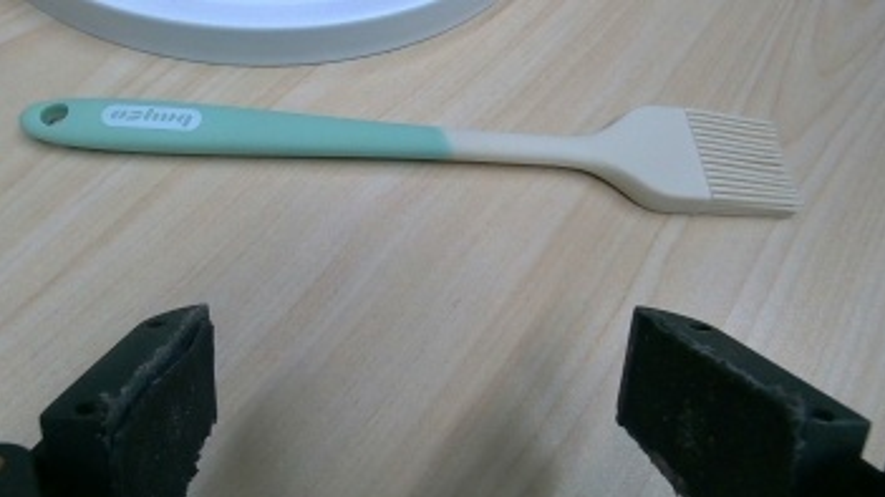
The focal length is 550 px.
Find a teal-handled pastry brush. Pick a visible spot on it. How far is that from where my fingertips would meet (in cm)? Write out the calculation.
Where the fingertips would meet: at (417, 339), depth ≈ 11.4 cm
Teal-handled pastry brush: at (253, 129), depth ≈ 13.9 cm
Ahead = object depth - fingertip depth = 13.9 - 11.4 = 2.5 cm
Right of the fingertips ≈ -3.9 cm
Down from the fingertips ≈ -5.1 cm
Total distance = sqrt(ahead^2 + right^2 + down^2) = sqrt(2.5^2 + (-3.9)^2 + (-5.1)^2) = 6.9 cm
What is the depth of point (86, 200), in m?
0.134
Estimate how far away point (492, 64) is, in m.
0.164
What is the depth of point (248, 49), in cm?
15.1
